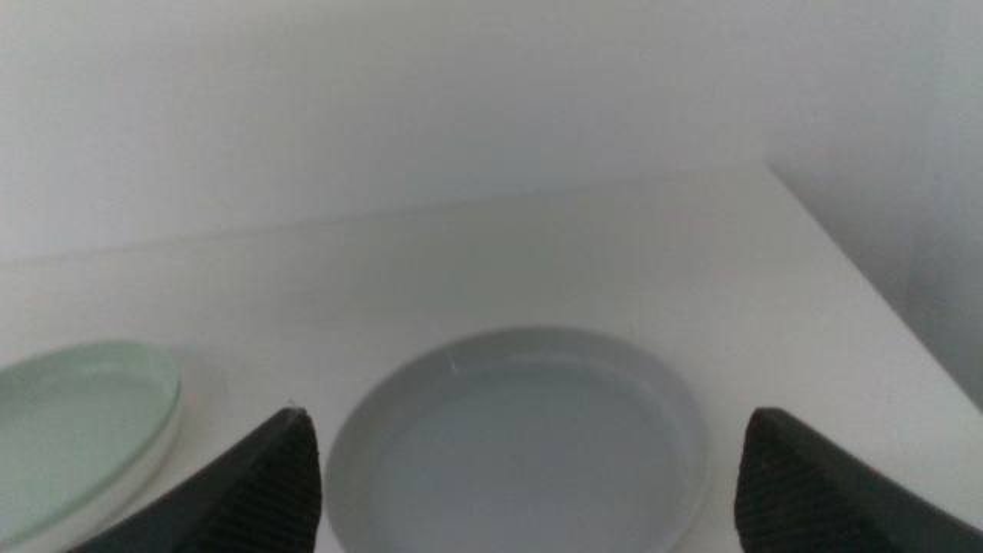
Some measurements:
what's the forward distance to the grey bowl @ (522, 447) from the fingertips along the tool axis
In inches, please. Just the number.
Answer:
7.9
